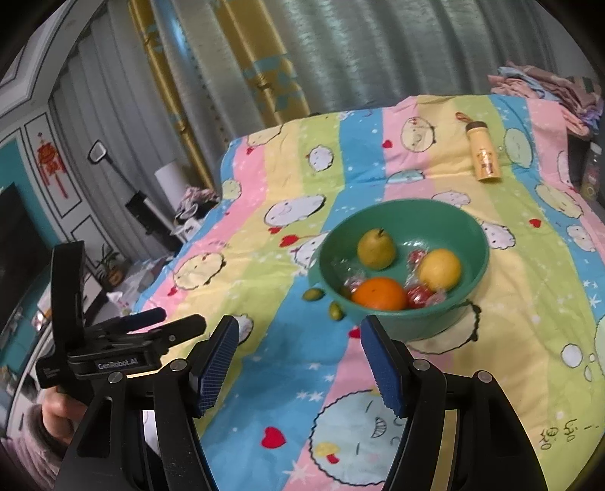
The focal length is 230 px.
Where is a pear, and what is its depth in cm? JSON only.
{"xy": [375, 248], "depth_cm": 29.7}
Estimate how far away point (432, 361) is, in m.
0.195
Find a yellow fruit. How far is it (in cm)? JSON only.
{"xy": [440, 268], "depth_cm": 23.2}
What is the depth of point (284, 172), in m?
0.676
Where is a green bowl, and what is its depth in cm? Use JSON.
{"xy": [475, 227], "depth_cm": 21.9}
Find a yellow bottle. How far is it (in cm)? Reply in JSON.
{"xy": [484, 160], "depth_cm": 36.3}
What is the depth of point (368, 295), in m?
0.238
